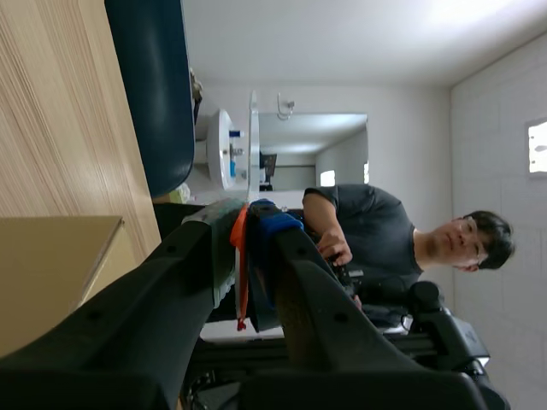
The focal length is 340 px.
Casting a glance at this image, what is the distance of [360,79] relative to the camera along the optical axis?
2.506m

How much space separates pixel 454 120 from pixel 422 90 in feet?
1.118

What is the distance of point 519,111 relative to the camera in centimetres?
203.4

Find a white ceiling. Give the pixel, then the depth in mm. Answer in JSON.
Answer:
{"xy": [341, 35], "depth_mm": 1863}

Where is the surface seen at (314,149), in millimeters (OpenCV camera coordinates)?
(329, -502, 3126)

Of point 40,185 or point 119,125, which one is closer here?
point 40,185

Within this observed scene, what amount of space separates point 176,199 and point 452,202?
2.139m

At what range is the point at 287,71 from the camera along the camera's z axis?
7.658 ft

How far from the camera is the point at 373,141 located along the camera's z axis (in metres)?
2.650

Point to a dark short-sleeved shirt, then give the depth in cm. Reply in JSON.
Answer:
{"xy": [367, 223], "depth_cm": 109.0}

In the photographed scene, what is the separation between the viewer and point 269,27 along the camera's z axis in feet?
5.830

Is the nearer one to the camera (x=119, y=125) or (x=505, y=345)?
(x=119, y=125)

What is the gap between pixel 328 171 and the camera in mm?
3219

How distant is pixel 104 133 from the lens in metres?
0.391

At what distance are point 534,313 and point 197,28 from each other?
254.7 cm

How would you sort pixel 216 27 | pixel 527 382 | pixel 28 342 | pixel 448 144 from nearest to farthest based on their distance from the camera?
pixel 28 342 → pixel 216 27 → pixel 527 382 → pixel 448 144

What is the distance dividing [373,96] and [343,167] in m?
0.680

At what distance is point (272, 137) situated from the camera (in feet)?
9.432

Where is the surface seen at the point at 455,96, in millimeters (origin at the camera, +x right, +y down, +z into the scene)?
(1394, -845, 2620)
